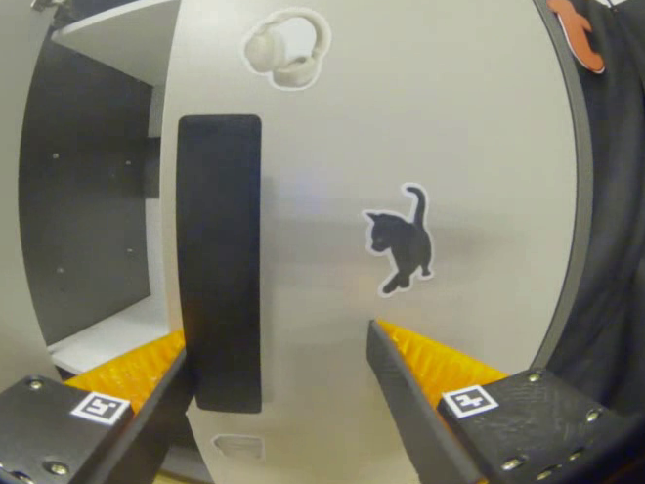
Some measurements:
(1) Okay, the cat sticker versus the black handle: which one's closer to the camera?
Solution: black handle
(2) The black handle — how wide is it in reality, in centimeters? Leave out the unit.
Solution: 3.1
